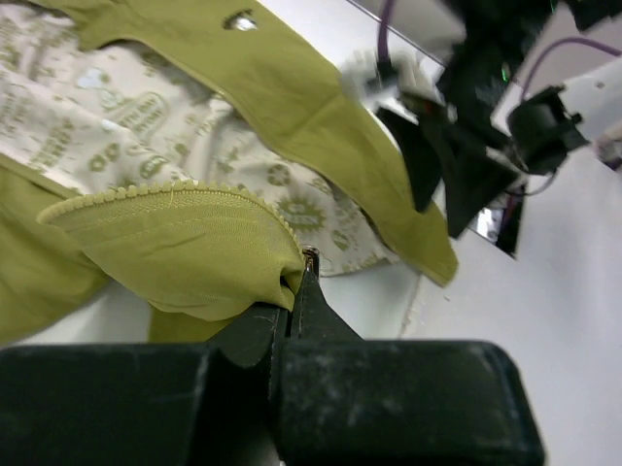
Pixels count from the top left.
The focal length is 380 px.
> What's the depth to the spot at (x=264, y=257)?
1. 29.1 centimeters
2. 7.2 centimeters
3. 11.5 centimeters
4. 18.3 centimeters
3. 11.5 centimeters
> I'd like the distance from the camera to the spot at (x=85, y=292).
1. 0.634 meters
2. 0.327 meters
2. 0.327 meters
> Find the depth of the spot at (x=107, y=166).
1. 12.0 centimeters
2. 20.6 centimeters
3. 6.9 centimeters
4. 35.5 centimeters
4. 35.5 centimeters
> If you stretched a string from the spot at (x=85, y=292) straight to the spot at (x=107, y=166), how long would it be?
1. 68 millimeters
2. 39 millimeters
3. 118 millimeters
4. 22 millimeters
3. 118 millimeters
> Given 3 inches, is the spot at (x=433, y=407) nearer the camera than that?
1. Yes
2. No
1. Yes
